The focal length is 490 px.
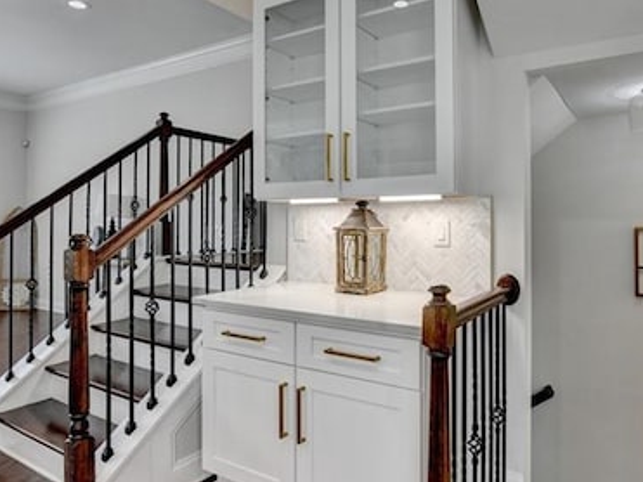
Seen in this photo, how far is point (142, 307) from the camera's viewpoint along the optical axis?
3284 mm

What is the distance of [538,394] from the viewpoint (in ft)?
9.95

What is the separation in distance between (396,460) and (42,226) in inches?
247

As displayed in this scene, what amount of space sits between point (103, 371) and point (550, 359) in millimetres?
2689

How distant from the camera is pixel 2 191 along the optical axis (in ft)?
22.2

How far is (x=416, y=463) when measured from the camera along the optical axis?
5.44 feet

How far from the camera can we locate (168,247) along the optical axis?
12.8 feet

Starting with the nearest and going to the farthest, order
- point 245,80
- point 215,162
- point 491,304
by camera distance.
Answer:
point 491,304, point 215,162, point 245,80

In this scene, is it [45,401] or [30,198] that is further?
[30,198]

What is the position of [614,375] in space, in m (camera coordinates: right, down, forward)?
(1.87, 0.86, 2.94)

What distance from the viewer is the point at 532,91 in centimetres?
214

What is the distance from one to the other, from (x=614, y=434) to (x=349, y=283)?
2.10 m

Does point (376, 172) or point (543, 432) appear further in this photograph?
point (543, 432)

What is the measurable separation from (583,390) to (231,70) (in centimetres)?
379

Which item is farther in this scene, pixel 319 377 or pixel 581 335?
pixel 581 335

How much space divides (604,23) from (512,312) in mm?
1183

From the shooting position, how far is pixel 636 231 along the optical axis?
2803mm

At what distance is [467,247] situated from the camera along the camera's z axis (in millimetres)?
2130

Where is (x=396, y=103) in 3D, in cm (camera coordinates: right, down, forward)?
(32, -59, 205)

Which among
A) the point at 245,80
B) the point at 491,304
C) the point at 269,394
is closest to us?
the point at 491,304

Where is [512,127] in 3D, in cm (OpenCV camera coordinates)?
(81, -48, 197)

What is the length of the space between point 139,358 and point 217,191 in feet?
6.21

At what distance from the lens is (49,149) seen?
6.55 m
